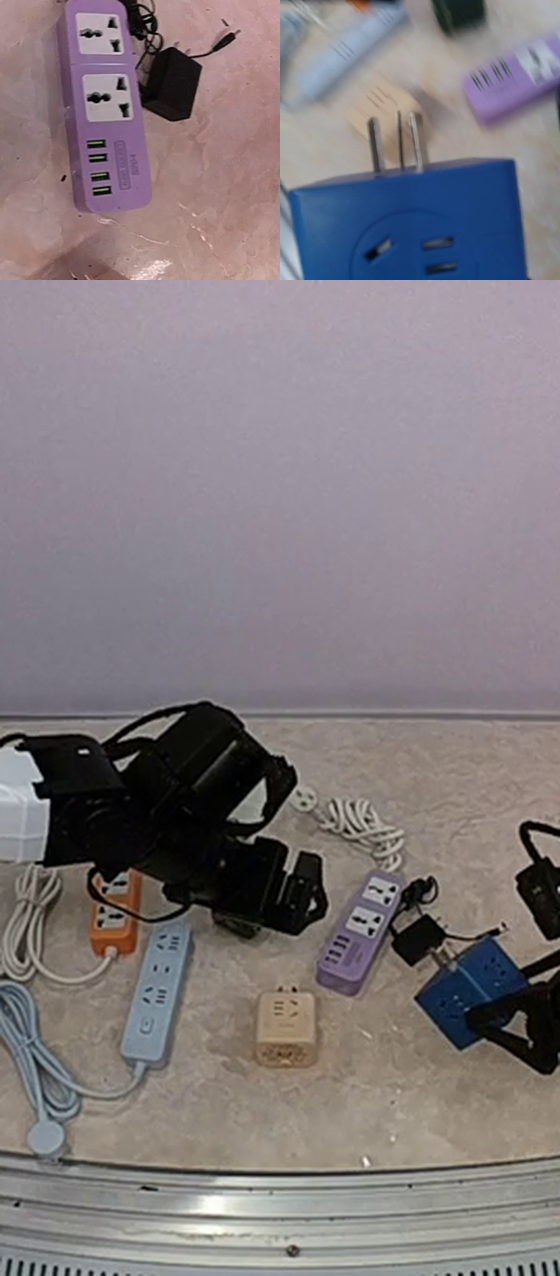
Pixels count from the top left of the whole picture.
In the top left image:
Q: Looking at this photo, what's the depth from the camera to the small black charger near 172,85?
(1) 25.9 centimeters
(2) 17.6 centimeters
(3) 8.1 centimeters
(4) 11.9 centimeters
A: 1
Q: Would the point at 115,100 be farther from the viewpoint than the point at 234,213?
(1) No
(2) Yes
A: 1
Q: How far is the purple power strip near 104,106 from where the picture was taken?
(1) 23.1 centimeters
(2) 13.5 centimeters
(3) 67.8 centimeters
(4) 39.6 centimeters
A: 1
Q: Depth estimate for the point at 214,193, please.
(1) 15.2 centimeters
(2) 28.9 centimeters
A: 2
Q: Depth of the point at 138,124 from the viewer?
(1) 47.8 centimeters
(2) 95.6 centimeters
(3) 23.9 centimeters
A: 3
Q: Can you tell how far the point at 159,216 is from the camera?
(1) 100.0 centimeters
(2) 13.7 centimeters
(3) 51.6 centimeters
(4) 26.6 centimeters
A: 4
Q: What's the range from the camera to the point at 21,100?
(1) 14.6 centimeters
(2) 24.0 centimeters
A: 2
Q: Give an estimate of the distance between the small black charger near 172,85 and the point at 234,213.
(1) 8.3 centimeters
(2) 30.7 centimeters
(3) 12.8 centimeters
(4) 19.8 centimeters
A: 3
